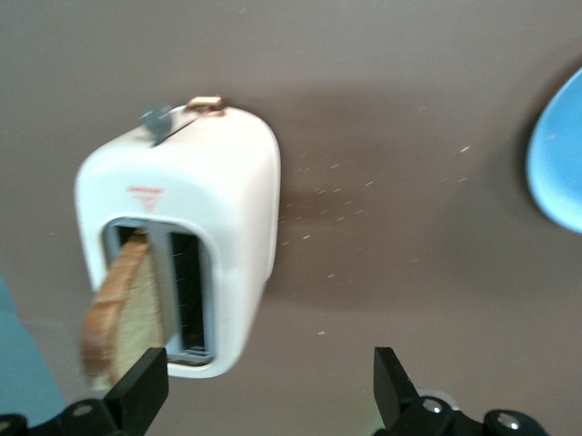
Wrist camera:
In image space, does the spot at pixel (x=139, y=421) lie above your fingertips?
no
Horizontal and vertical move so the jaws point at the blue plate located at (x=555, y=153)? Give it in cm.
27.1 to the right and 11.4 up
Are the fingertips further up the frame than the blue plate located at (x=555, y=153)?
no
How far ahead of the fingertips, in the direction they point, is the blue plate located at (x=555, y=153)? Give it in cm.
19.6
